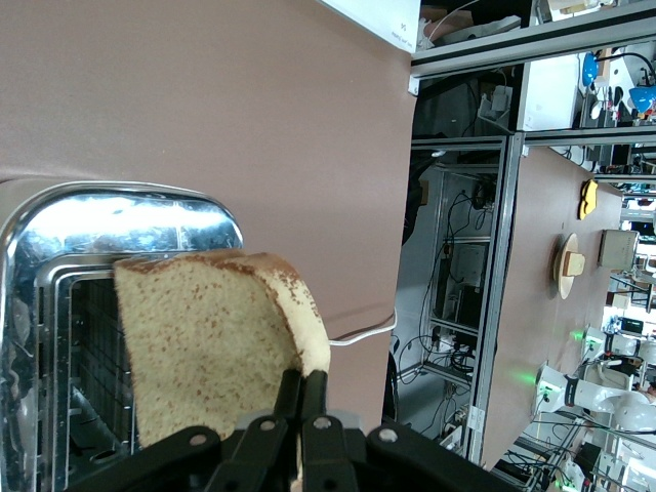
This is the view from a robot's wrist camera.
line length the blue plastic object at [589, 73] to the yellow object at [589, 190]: 57 cm
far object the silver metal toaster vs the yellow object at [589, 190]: The yellow object
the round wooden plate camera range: 176 cm
